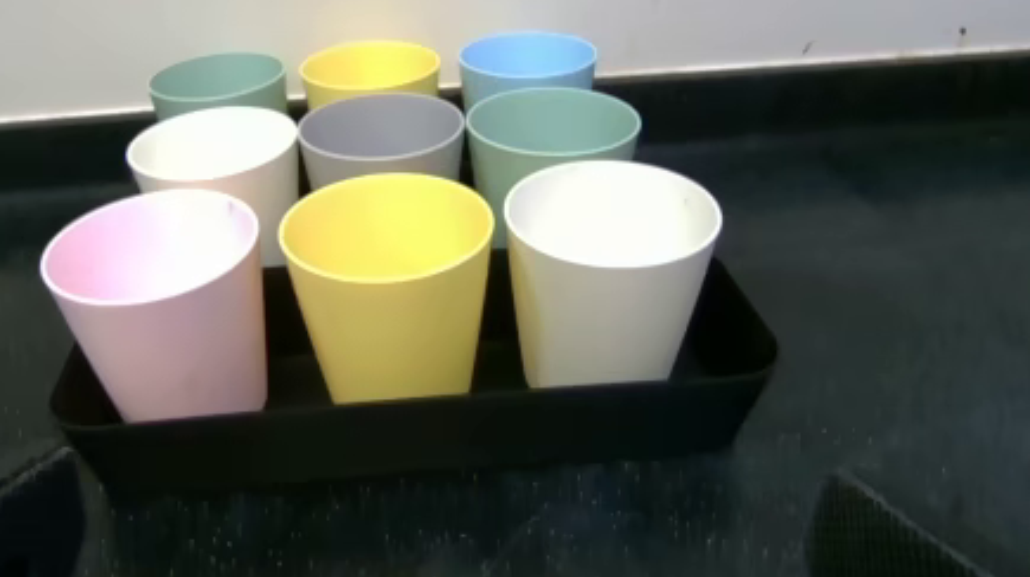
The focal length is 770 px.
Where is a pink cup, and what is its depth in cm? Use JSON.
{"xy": [155, 301], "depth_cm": 23.6}
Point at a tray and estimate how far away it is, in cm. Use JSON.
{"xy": [422, 441], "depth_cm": 26.9}
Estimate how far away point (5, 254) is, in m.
0.432
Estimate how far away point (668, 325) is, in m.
0.262
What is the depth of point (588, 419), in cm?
26.6
